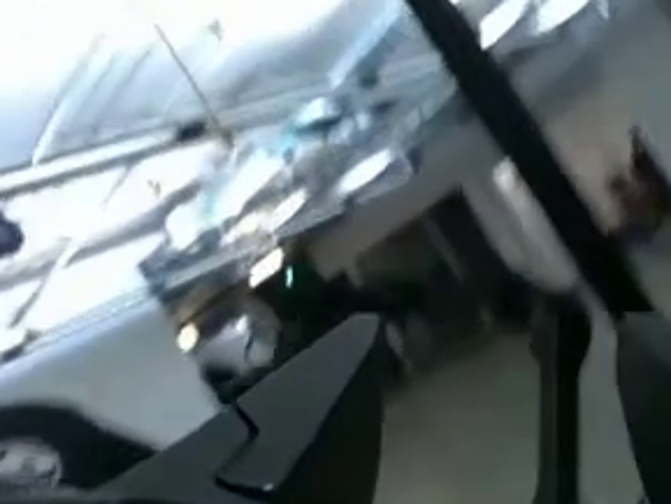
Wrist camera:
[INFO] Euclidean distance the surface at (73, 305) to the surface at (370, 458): 541 centimeters.
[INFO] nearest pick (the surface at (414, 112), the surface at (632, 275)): The surface at (632, 275).
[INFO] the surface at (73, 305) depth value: 522 centimeters.
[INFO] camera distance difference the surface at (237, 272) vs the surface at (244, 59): 152 centimeters.
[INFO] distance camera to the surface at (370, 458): 9 centimeters.
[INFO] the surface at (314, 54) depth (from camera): 417 centimeters.
